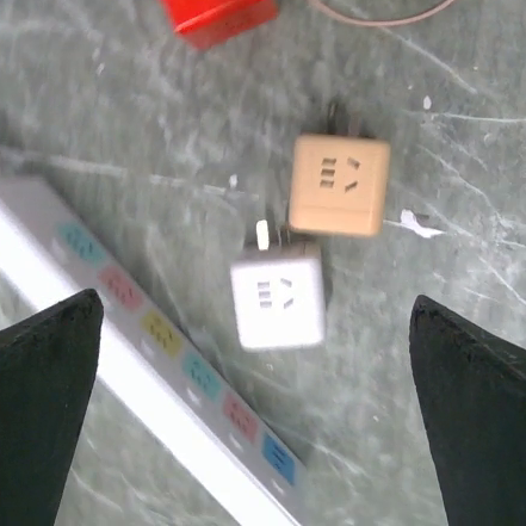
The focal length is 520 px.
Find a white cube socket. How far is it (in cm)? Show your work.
Pixel: (276, 270)
Edges: (233, 289), (322, 281)
Span in pixels = √((322 - 233)² + (289 - 281)²) = 89 px
Actual span ≈ 5.6 cm
Depth = focal length · actual span / span in pixels = 520 · 5.6 / 89 = 32.7 cm
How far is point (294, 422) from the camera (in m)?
0.400
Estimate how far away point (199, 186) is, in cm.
37.1
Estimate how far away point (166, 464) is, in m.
0.416
